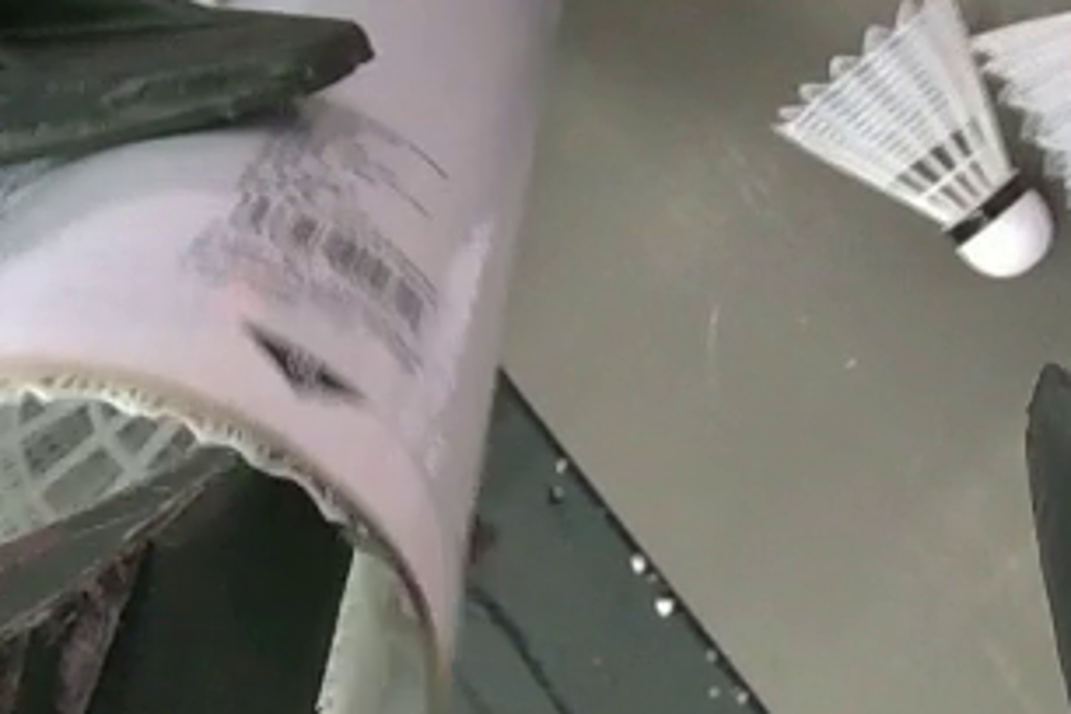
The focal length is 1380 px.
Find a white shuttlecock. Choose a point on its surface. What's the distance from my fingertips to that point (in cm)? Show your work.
Where the fingertips would meet: pixel (696, 404), depth ≈ 14.9 cm
White shuttlecock: pixel (897, 117), depth ≈ 36.8 cm
Forward = object depth − fingertip depth = 36.8 − 14.9 = 21.9 cm
Right of the fingertips ≈ 4.8 cm
Down from the fingertips ≈ -4.7 cm
Distance = √(forward² + right² + down²) = √(21.9² + 4.8² + (-4.7)²) = 22.9 cm
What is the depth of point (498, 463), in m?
0.49
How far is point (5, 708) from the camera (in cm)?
7.3
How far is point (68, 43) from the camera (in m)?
0.18
